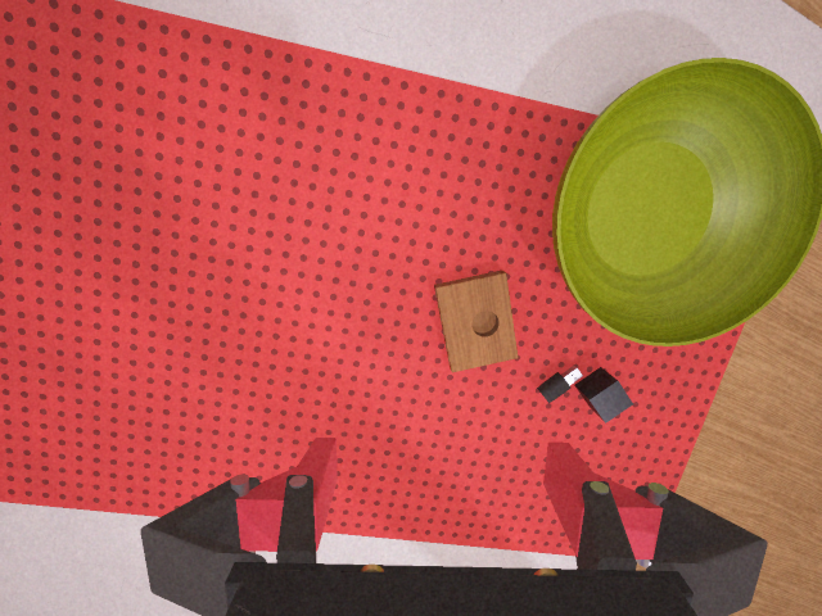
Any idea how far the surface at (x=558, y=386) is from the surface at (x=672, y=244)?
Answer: About 13 centimeters.
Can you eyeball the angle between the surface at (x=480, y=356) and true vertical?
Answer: About 90 degrees.
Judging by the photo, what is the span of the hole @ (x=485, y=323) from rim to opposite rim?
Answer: About 2 centimeters.
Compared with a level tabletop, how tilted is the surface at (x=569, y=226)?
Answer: About 35 degrees.
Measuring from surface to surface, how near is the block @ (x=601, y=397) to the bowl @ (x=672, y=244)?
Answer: About 4 centimeters.
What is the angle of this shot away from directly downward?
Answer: About 16 degrees.
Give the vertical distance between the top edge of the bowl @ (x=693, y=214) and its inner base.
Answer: About 4 centimeters.
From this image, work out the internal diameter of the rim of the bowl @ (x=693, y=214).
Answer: About 16 centimeters.
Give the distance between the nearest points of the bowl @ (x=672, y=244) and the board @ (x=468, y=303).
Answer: About 3 centimeters.
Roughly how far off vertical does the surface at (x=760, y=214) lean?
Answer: About 49 degrees.
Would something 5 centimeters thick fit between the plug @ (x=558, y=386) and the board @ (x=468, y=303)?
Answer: No.
